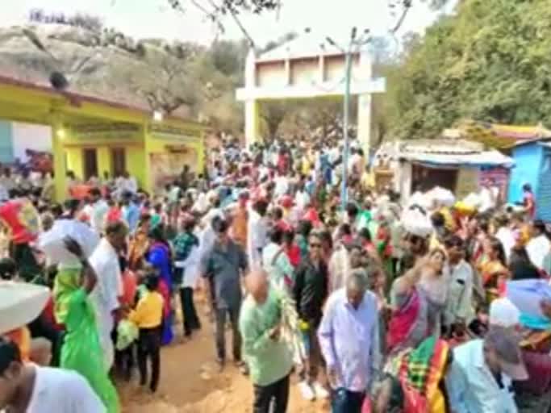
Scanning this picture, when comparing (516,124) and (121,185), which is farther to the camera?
(516,124)

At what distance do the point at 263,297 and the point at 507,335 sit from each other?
208 centimetres

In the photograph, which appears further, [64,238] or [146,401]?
[146,401]

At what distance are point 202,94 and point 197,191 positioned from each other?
95.0ft

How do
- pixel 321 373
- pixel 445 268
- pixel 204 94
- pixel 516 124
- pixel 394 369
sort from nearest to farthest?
1. pixel 394 369
2. pixel 445 268
3. pixel 321 373
4. pixel 516 124
5. pixel 204 94

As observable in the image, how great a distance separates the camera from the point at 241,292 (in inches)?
273

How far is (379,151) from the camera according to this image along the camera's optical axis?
2084 cm

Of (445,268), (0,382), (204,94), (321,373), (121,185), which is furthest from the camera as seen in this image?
(204,94)

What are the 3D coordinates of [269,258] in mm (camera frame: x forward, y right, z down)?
(6587, -61, 561)

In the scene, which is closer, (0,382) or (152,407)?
(0,382)

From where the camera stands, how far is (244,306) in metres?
4.80

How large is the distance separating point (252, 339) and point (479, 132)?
13.7 m

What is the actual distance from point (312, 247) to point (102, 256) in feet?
6.58

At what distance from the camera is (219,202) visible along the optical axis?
11.0 metres

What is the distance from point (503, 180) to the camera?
15165 mm

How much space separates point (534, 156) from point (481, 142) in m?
2.73

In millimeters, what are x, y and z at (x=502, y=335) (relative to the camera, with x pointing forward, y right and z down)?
(3156, 1181, 668)

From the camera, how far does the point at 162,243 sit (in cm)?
708

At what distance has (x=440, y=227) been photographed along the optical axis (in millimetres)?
7554

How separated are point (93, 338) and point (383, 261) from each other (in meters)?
4.00

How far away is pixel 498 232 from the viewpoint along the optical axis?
8015 mm

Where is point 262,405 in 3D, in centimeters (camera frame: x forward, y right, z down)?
(482, -10, 157)

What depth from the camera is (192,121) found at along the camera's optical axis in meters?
22.2
